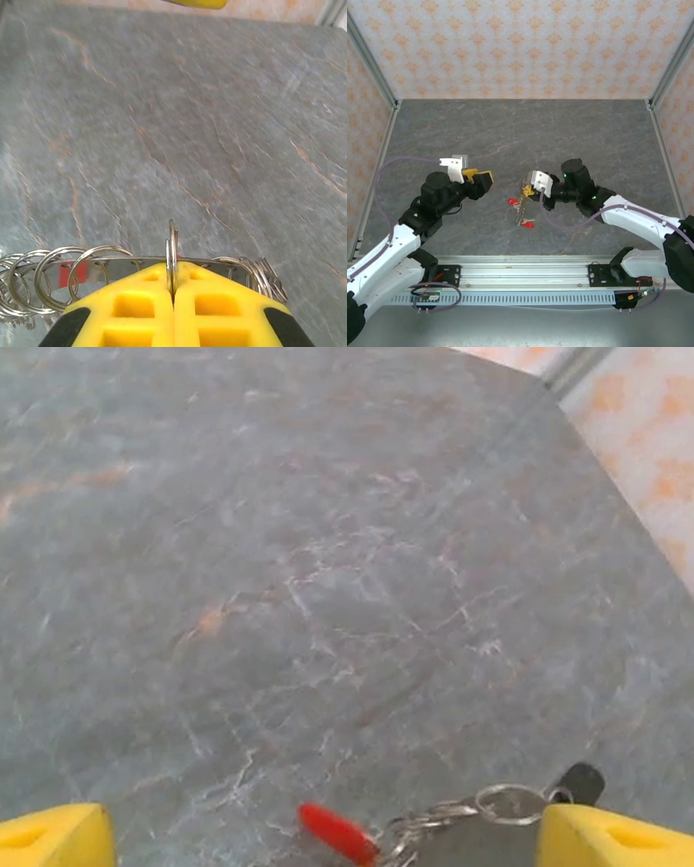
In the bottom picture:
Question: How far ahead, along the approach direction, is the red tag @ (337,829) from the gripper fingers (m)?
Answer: 0.161 metres

